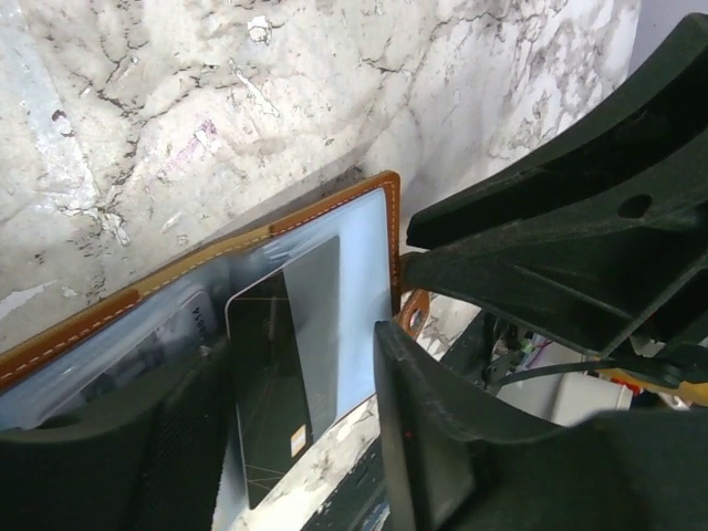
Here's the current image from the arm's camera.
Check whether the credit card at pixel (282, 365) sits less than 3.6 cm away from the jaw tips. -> Yes
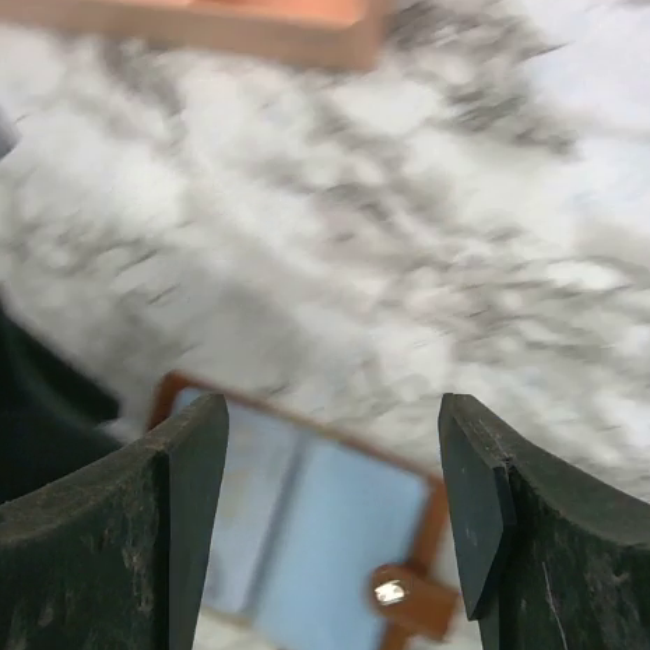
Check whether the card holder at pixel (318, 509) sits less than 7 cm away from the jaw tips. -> No
